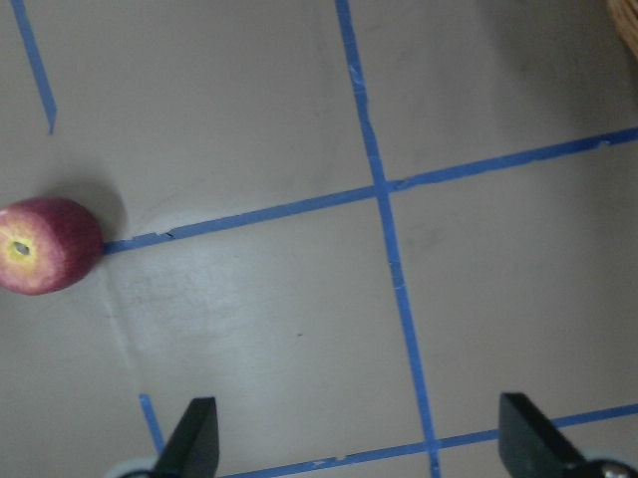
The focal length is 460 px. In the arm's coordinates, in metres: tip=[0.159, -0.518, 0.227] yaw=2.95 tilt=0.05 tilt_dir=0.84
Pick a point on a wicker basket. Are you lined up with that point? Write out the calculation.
Wicker basket: pixel (619, 14)
Going straight down, the gripper lands at: (344, 269)
Error right in the picture ≈ 0.170 m
Error up in the picture ≈ 0.174 m
Picture right, in the arm's axes = (cos(yaw), sin(yaw)) = (cos(2.95), sin(2.95)) = (-0.982, 0.190)
Picture up, in the arm's axes = (-sin(yaw), cos(yaw)) = (-0.190, -0.982)
Move = error right * picture right + error up * picture up = 0.170 * (-0.982, 0.190) + 0.174 * (-0.190, -0.982) = (-0.200, -0.139) m
Target = tip + move = (0.159, -0.518) + (-0.200, -0.139) = (-0.041, -0.657) m
Distance to move = sqrt((-0.200)^2 + (-0.139)^2) = 0.244 m
Lined up (within 0.02 m)? 0.244 >= 0.02, so no
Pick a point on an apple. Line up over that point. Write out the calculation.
Apple: pixel (52, 241)
Going straight down, the gripper lands at: (344, 269)
Error right in the picture ≈ -0.208 m
Error up in the picture ≈ 0.035 m
Picture right, in the arm's axes = (cos(yaw), sin(yaw)) = (cos(2.95), sin(2.95)) = (-0.982, 0.190)
Picture up, in the arm's axes = (-sin(yaw), cos(yaw)) = (-0.190, -0.982)
Move = error right * picture right + error up * picture up = -0.208 * (-0.982, 0.190) + 0.035 * (-0.190, -0.982) = (0.198, -0.074) m
Target = tip + move = (0.159, -0.518) + (0.198, -0.074) = (0.357, -0.592) m
Distance to move = sqrt(0.198^2 + (-0.074)^2) = 0.211 m
Already lined up (within 0.02 m)? 0.211 >= 0.02, so no
